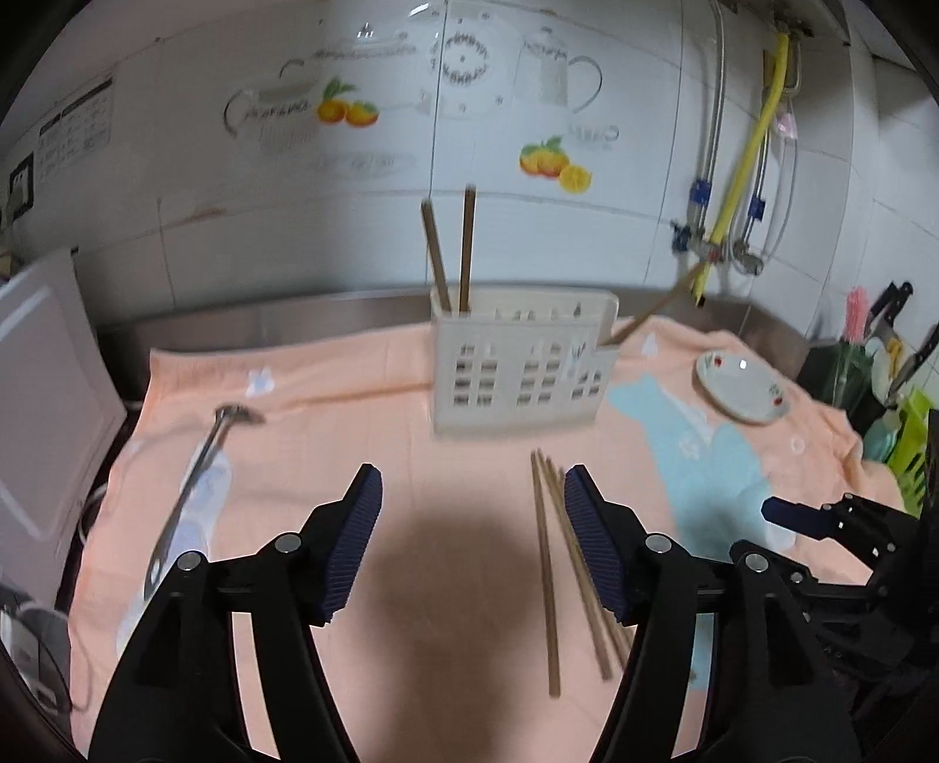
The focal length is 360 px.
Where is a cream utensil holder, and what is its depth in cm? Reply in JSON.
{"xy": [520, 364], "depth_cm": 32.6}
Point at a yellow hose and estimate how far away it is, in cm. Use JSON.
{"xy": [742, 169], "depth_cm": 36.3}
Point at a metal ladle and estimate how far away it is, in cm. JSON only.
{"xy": [188, 488], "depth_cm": 25.1}
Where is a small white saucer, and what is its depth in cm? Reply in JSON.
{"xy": [742, 384], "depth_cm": 49.1}
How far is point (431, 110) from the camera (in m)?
0.301
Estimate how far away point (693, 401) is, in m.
0.467
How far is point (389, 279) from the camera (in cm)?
40.7
